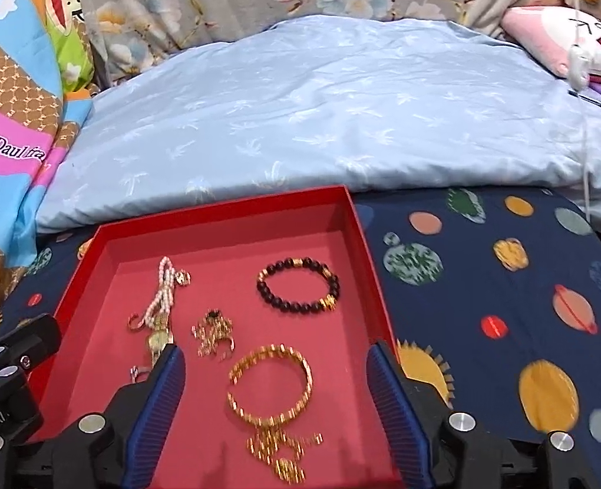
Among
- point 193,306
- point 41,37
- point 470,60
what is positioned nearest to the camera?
point 193,306

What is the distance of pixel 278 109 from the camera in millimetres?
524

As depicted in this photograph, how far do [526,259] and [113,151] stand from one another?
0.546 meters

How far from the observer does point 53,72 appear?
1.884 feet

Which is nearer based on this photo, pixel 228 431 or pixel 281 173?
pixel 228 431

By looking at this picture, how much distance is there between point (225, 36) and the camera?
0.974m

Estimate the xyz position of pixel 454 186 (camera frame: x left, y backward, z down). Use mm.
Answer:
(-173, -382, -66)

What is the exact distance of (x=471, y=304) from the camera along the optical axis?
25.9 cm

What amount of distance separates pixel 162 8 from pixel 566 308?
1165mm

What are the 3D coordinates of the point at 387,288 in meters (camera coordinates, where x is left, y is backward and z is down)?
(-0.069, -0.281, 0.034)

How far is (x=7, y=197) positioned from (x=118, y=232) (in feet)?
0.746

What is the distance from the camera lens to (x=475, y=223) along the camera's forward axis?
0.333 m

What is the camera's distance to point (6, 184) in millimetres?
393

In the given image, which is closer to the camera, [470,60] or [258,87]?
[258,87]

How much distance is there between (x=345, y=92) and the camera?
55.5cm

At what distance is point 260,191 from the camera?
0.374m

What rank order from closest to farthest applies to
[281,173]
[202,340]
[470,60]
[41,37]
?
1. [202,340]
2. [281,173]
3. [41,37]
4. [470,60]

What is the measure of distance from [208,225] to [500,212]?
297 mm

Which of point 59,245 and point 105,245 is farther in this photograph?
point 59,245

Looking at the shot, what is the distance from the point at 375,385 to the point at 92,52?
1110 millimetres

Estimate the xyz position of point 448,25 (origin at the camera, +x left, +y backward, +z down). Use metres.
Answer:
(-0.457, -0.897, -0.663)

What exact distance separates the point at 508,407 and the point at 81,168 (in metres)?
0.573

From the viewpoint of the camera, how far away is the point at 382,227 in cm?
33.9
